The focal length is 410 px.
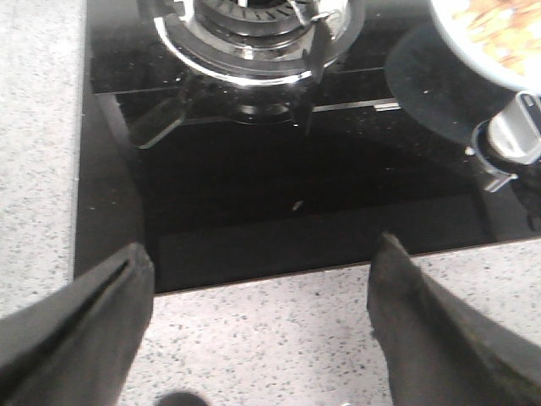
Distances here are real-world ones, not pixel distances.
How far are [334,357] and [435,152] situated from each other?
0.548 feet

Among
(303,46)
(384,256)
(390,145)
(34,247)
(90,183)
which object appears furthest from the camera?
(303,46)

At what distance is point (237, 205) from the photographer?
0.283 metres

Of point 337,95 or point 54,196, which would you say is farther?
point 337,95

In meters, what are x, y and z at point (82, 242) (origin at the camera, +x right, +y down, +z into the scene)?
(-0.120, 0.037, 0.266)

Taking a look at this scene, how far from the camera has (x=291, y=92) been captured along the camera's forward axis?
33.4cm

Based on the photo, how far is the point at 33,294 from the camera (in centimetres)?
25.0

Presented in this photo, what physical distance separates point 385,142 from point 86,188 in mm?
217

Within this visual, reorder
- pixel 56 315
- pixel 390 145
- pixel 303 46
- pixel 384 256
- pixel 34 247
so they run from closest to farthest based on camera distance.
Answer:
pixel 56 315
pixel 384 256
pixel 34 247
pixel 390 145
pixel 303 46

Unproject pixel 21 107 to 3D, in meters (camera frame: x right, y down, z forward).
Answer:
(-0.188, -0.058, 0.315)

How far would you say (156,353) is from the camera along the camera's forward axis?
9.38 inches

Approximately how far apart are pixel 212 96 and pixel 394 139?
145mm

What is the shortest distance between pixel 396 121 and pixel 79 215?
0.788ft

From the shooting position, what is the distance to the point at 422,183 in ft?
0.983

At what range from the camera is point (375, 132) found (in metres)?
0.320

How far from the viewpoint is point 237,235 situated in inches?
10.75

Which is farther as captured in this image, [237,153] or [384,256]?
[237,153]

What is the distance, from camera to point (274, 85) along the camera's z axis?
1.100ft

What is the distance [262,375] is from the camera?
0.776 ft

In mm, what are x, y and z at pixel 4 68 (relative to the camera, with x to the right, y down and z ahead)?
(-213, -93, 333)

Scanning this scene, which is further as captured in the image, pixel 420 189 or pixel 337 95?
pixel 337 95

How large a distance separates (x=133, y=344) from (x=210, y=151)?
21.1 centimetres

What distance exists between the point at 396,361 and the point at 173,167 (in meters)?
0.226
